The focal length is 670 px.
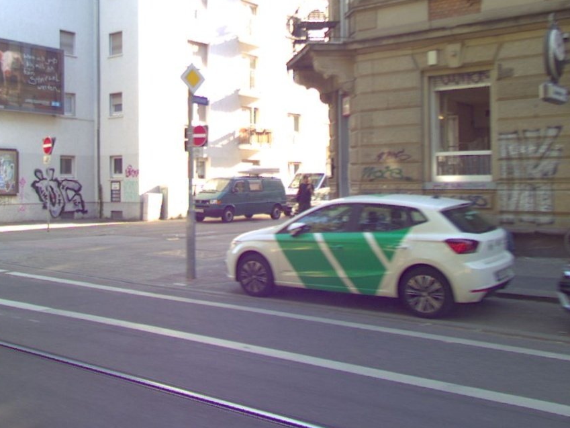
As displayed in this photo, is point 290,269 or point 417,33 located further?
point 417,33

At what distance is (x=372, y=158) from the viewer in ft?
51.0

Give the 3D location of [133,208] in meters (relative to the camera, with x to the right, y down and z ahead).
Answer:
(-6.58, -0.23, 28.54)

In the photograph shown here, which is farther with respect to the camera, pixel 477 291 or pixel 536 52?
pixel 536 52

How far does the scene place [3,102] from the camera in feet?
83.3

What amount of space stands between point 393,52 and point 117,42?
1743 centimetres

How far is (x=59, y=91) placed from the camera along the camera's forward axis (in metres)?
27.6

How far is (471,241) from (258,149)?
26439 mm

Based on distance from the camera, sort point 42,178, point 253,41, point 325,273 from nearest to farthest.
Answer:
point 325,273, point 42,178, point 253,41

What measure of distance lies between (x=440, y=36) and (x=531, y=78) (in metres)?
1.99

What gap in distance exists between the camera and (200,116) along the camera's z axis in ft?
105

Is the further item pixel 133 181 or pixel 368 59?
pixel 133 181

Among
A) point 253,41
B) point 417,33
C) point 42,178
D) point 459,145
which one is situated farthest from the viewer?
point 253,41

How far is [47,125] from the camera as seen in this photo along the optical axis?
27.7 metres

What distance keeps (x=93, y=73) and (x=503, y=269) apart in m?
24.9

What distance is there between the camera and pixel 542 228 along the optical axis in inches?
538

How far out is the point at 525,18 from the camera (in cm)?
1344

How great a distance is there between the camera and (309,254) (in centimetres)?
930

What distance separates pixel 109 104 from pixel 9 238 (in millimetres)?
10647

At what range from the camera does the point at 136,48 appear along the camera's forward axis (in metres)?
28.1

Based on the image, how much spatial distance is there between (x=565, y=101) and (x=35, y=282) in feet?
33.0

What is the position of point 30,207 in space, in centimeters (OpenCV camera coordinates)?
(-1069, -25, 2710)

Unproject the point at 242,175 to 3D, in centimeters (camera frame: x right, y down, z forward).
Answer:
(-189, -162, 2871)
